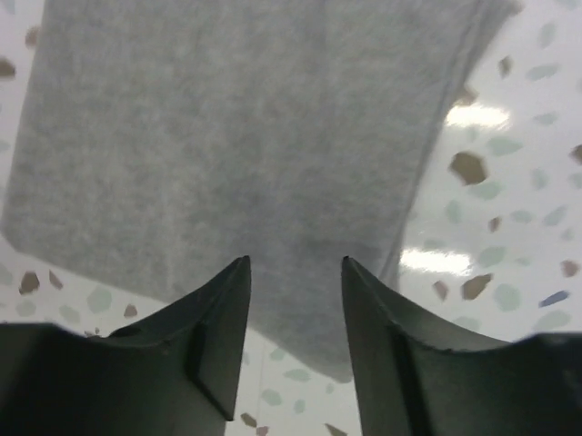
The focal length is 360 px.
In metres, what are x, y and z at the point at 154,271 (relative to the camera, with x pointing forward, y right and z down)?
(0.227, -0.092, 0.030)

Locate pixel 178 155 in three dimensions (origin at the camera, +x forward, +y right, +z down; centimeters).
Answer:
(20.4, -6.8, -3.9)

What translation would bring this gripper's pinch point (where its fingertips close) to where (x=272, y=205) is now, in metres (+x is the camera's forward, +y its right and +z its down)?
(0.058, -0.014, -0.028)

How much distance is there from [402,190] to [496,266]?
72 millimetres

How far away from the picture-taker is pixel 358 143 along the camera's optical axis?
194 mm

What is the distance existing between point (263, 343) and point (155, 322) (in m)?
0.16

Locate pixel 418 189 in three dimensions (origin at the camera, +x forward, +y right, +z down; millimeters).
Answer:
(199, 67, -19)

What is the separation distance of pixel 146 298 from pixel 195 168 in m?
0.09

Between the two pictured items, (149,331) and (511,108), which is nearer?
(149,331)

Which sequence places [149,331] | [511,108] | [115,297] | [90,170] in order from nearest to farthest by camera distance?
[149,331]
[511,108]
[90,170]
[115,297]

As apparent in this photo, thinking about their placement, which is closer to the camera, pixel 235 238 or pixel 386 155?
pixel 386 155

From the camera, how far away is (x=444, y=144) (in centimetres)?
19.1

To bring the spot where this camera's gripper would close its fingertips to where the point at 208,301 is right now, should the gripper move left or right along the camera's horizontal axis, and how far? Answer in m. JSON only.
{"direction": "left", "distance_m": 0.023}

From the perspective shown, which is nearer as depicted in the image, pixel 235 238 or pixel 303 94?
pixel 303 94

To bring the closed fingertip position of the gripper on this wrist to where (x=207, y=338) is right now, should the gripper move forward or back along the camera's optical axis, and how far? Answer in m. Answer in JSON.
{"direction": "back", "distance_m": 0.065}

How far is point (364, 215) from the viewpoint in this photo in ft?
0.67

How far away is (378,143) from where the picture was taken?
19.3 centimetres

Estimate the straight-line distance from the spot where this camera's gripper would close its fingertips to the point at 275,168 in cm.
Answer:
7.2

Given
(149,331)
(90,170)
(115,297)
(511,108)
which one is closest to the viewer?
(149,331)

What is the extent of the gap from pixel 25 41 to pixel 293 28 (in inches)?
5.89

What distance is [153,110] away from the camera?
198 millimetres

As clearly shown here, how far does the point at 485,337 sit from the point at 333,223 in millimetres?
134

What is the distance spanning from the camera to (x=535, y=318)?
213 mm

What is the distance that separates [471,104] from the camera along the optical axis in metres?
0.18

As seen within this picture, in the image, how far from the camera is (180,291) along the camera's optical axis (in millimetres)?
227

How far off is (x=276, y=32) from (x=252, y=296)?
152 mm

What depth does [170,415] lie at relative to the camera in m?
0.07
